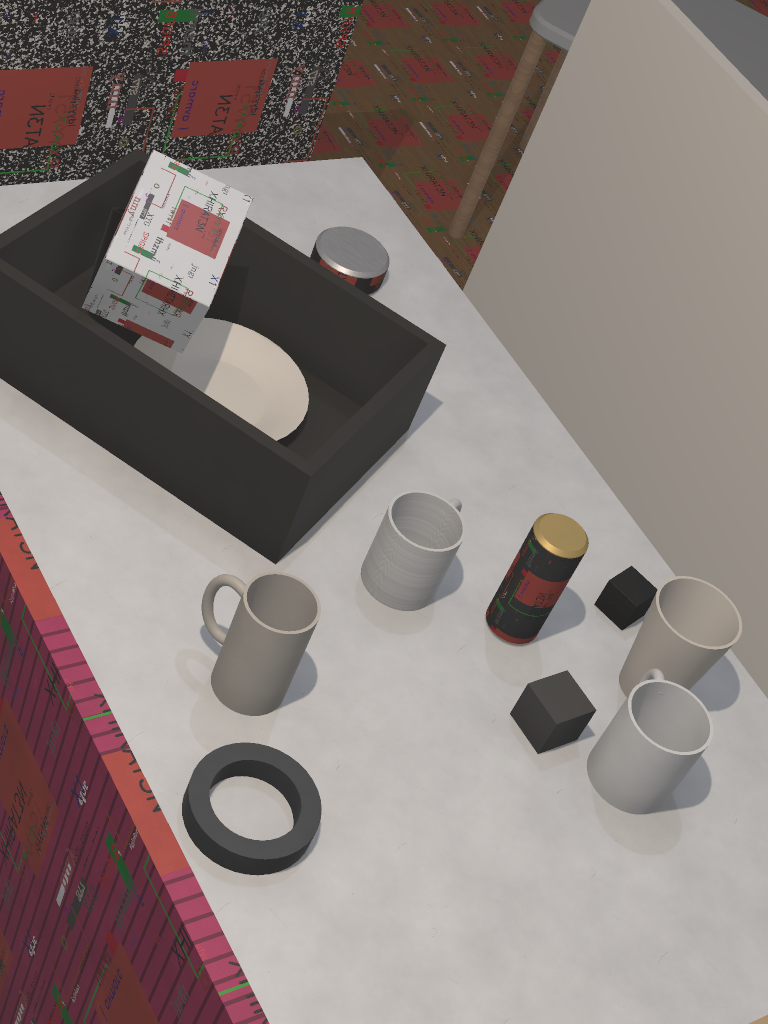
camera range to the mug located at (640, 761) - 1.5 m
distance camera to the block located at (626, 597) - 1.7 m
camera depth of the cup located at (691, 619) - 1.6 m
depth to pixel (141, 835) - 1.0 m
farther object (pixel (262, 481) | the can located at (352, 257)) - the can located at (352, 257)
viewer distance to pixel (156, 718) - 1.4 m
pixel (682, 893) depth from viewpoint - 1.5 m
